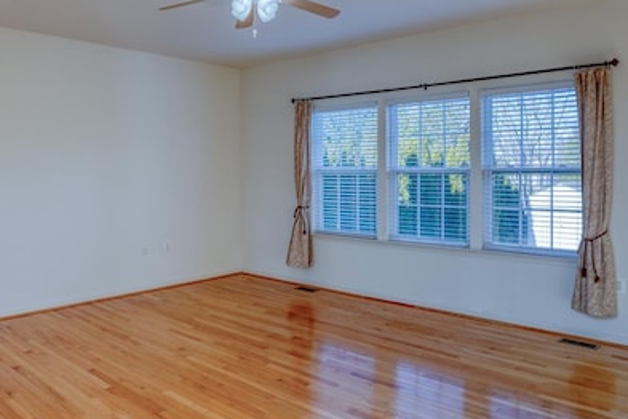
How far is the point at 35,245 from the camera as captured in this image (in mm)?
4844

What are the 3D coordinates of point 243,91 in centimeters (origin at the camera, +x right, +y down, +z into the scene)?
(-94, -157, 660)

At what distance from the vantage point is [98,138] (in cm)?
525

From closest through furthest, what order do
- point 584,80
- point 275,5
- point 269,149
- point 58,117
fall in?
point 275,5 < point 584,80 < point 58,117 < point 269,149

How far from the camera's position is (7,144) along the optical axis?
458cm

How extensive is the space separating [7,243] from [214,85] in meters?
2.99

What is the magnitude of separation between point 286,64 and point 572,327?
4.06m

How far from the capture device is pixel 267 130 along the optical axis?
250 inches

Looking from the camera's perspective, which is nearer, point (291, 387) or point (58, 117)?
point (291, 387)

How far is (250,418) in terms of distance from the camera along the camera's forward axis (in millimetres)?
2855

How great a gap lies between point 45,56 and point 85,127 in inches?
30.5

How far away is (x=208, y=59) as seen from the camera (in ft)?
19.5

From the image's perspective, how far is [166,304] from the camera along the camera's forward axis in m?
5.17

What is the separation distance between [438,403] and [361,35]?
3423 mm

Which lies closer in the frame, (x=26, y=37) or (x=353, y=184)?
(x=26, y=37)

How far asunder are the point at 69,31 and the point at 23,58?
509 millimetres

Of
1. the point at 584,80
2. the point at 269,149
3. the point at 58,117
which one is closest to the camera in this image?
the point at 584,80

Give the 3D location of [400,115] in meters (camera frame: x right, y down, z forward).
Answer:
(0.88, -0.97, 5.20)

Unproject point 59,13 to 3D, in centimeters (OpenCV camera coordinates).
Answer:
(-212, -164, 405)

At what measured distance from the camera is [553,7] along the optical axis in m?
4.11

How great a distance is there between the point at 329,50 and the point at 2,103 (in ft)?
10.9

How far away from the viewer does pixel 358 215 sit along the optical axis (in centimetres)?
566

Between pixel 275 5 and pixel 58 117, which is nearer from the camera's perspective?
pixel 275 5
